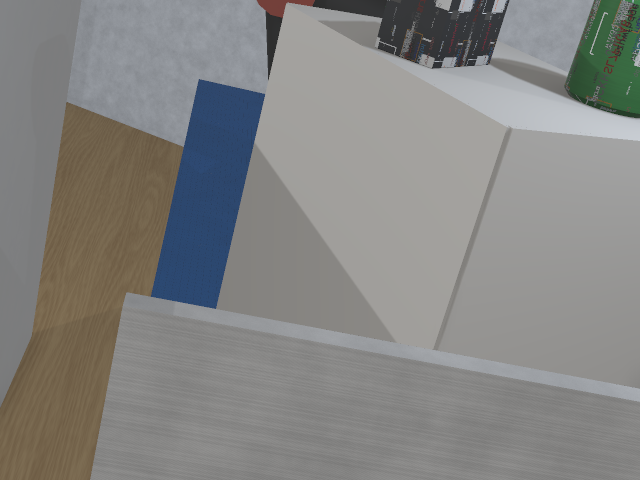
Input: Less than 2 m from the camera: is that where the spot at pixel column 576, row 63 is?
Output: Yes
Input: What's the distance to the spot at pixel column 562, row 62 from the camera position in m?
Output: Approximately 4.10 m
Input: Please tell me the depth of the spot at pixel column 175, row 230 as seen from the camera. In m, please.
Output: Approximately 1.63 m
